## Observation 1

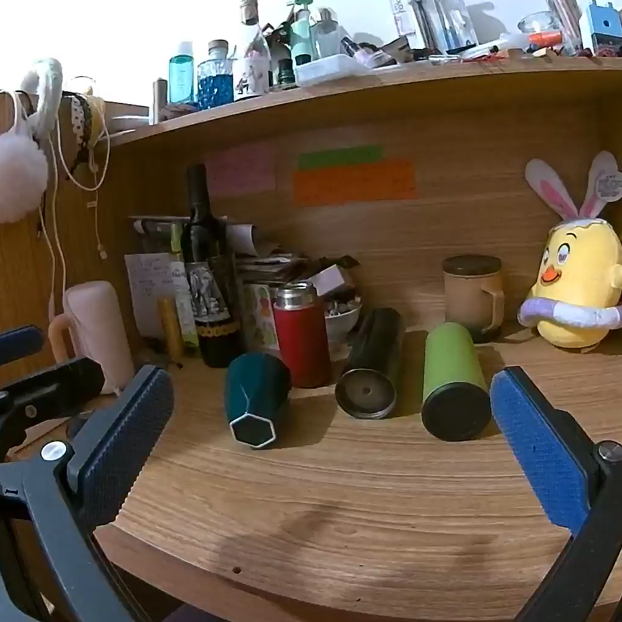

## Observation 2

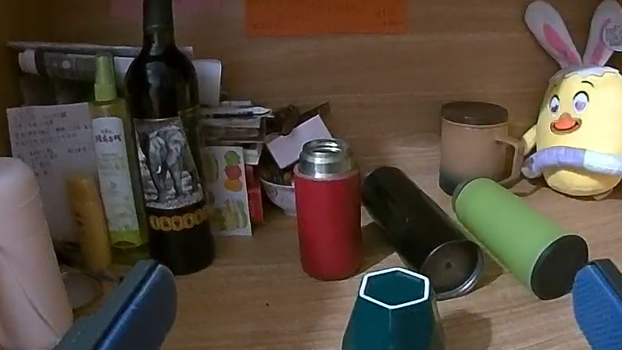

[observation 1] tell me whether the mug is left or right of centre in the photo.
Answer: left
